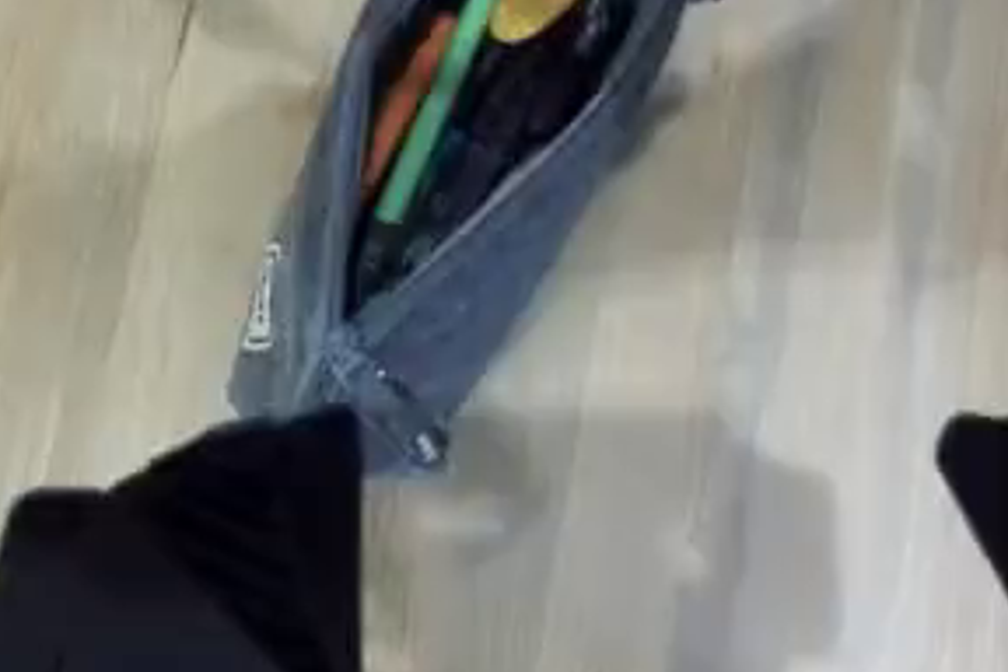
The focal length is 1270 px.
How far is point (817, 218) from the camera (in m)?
0.480
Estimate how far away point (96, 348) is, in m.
0.499
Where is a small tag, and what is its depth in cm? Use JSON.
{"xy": [260, 299], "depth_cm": 45.3}
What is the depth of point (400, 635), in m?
0.472
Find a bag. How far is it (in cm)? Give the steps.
Pixel: (393, 355)
Opposite edges: (330, 101), (570, 232)
Span in the image = √((570 - 330)² + (232 - 101)²) = 273 px
Actual span ≈ 9.0 cm
Distance = focal length · actual span / span in the image = 1270 · 9.0 / 273 = 41.9 cm
